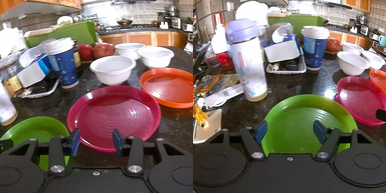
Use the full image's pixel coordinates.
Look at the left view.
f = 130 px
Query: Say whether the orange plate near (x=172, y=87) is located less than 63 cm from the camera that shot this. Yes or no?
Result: Yes.
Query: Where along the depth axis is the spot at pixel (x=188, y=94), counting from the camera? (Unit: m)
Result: 0.289 m.
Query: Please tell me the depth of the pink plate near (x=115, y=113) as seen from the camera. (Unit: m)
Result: 0.287 m.
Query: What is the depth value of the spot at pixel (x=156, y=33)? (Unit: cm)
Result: 227.9 cm.
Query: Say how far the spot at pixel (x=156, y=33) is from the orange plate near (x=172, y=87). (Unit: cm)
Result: 253.1 cm.
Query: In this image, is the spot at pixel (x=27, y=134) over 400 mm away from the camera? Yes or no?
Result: No.
